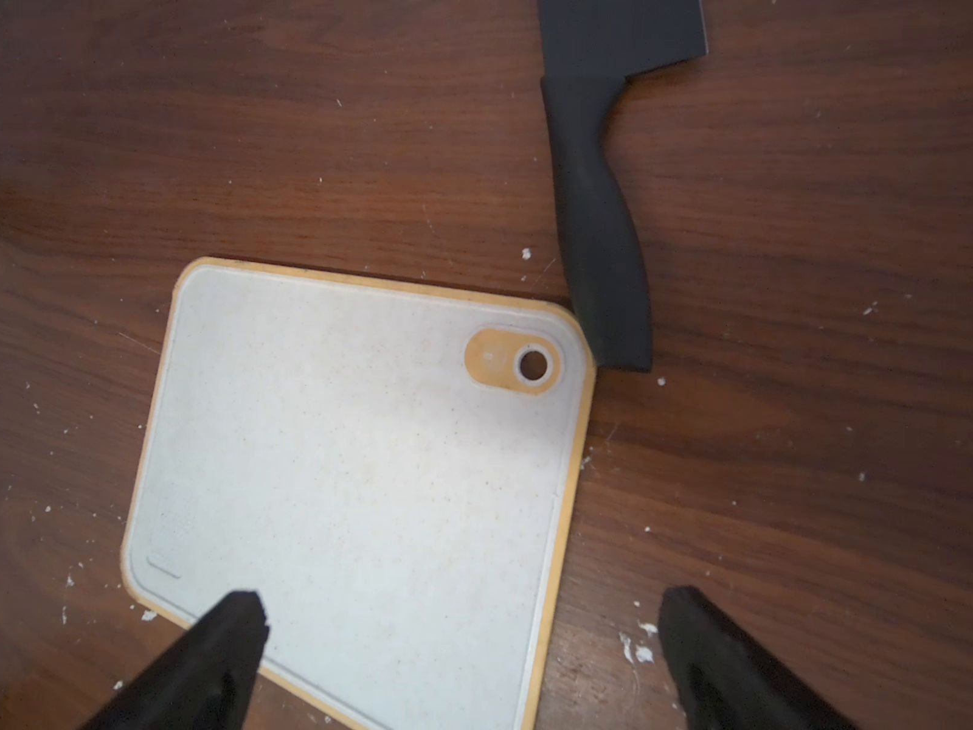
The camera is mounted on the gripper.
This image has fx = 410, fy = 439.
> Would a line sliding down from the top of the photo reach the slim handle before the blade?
no
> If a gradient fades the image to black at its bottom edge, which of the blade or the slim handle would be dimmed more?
the slim handle
